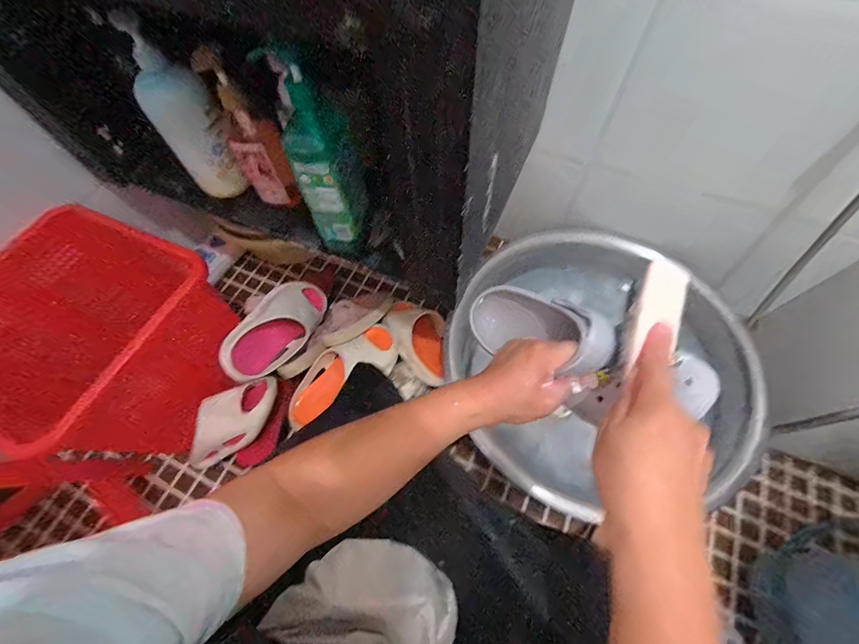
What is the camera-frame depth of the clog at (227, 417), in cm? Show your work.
Edge pixels: (274, 377), (189, 464)
Physical size across the line of sight ≈ 23.5 cm
Size in the image = sqrt((274 - 189)^2 + (464 - 377)^2) = 122 px
Focal length ≈ 360 px
Distance from the camera = focal length * physical size / size in the image = 360 * 23.5 / 122 = 69.3 cm
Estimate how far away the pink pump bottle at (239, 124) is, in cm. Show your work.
Edge pixels: (198, 48), (293, 206)
Physical size across the line of sight ≈ 28.4 cm
Size in the image = sqrt((293 - 198)^2 + (206 - 48)^2) = 184 px
Distance from the camera = focal length * physical size / size in the image = 360 * 28.4 / 184 = 55.6 cm
